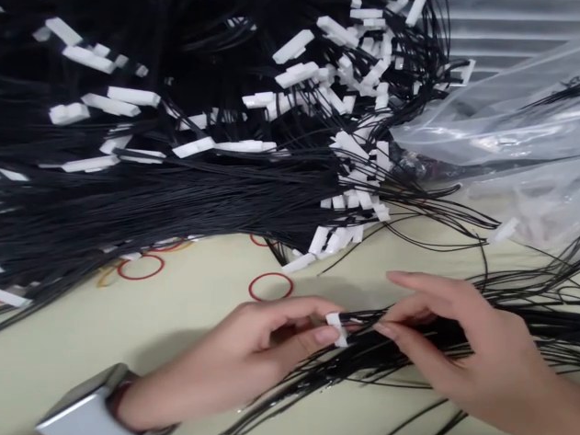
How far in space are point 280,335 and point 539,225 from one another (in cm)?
26.9

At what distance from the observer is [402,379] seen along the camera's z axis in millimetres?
164

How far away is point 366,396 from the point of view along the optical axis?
0.525 ft

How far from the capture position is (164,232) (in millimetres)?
284

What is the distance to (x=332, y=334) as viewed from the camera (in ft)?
0.55

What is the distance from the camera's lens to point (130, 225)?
0.899 feet

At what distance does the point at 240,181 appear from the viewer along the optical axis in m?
0.27

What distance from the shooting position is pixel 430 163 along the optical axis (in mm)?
305

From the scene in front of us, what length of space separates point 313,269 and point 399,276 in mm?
127

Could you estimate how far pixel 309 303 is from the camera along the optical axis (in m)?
0.17

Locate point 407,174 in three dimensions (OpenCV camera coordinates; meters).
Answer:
(0.127, -0.062, 0.306)

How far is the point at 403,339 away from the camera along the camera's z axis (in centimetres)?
14.4

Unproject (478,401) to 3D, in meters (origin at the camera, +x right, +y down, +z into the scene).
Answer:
(0.091, 0.119, 0.110)

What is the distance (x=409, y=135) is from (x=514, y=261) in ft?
0.59

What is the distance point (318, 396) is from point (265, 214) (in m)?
0.19

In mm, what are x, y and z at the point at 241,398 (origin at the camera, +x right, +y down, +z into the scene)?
(-25, 123, 141)
